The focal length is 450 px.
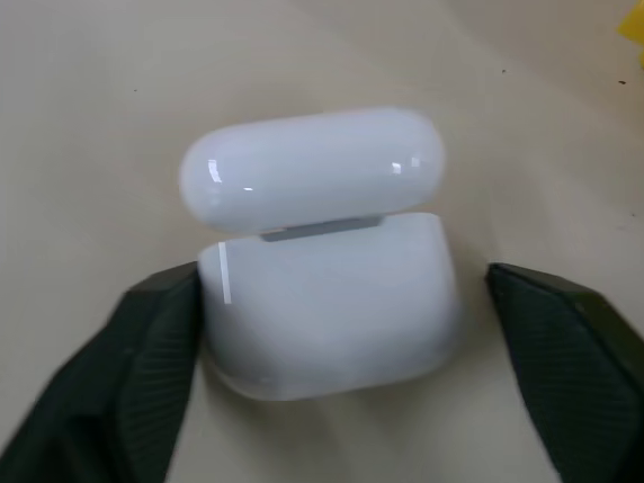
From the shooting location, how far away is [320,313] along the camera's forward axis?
8.1 cm

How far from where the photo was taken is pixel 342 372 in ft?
0.265

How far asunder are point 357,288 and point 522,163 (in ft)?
0.188

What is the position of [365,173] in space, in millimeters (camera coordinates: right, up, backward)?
(7, 12, -76)

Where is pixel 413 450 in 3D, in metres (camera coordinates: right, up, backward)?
(0.017, -0.040, -0.084)

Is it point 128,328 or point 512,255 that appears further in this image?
point 512,255

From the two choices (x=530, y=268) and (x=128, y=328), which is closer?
(x=128, y=328)

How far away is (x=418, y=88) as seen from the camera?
4.66 inches

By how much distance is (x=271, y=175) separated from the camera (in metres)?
0.075

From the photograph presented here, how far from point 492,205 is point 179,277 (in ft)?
0.231

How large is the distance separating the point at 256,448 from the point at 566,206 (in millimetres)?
88

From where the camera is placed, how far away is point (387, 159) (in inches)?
3.01

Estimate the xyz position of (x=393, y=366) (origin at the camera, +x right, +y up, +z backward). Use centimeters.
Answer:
(1.3, -2.3, -8.2)

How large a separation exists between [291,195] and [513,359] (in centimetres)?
5.3

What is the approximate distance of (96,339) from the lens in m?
0.064

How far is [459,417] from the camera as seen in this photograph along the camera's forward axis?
8.5 centimetres

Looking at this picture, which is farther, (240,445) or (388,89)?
(388,89)

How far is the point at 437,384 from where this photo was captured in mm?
88

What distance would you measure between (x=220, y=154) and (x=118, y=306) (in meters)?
0.030

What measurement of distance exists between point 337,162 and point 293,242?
1.9 centimetres

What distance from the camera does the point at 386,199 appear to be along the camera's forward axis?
0.255ft
